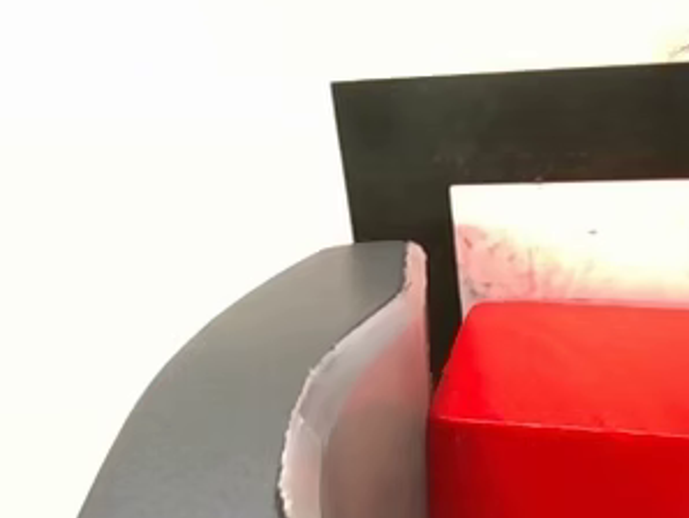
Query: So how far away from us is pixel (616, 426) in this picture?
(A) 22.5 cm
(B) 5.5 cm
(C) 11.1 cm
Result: (C) 11.1 cm
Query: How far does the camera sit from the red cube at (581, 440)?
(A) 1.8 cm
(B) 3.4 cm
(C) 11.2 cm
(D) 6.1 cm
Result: (C) 11.2 cm
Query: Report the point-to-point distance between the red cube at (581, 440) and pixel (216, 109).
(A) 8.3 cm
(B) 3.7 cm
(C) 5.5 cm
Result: (A) 8.3 cm
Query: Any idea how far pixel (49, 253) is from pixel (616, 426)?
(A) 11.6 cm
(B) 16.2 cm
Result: (A) 11.6 cm
